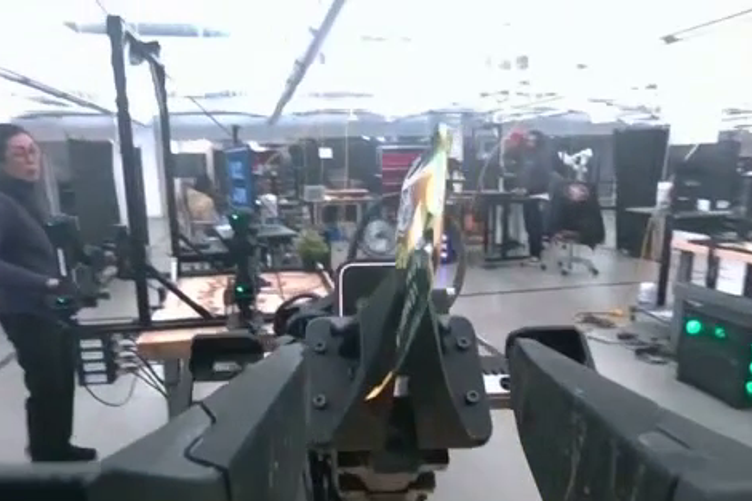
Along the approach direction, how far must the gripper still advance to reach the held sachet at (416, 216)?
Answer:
2.1 inches or so.
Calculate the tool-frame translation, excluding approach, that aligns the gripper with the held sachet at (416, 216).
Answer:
Move the gripper 0.3 inches to the right and 0.8 inches up.
